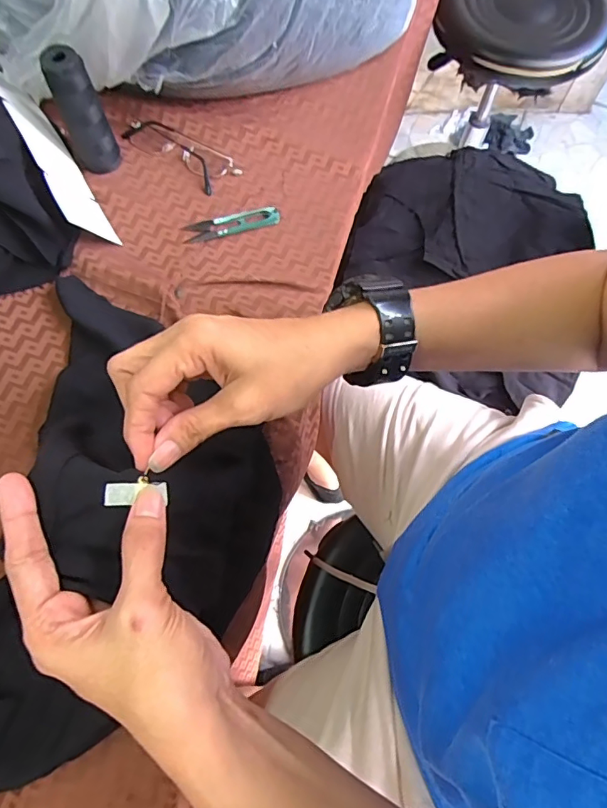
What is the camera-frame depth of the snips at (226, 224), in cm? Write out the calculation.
Opposite edges: (186, 232), (279, 211)
Actual size across the line of sight ≈ 10.0 cm
Apparent size = √((279 − 186)² + (232 − 211)²) = 95 px
Focal length ≈ 490 px
Distance = focal length × actual size / apparent size = 490 × 10.0 / 95 = 51.6 cm
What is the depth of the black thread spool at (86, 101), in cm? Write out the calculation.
Opposite edges: (53, 45), (105, 173)
Actual size across the line of sight ≈ 13.6 cm
Apparent size = √((105 − 53)² + (173 − 45)²) = 138 px
Distance = focal length × actual size / apparent size = 490 × 13.6 / 138 = 48.3 cm
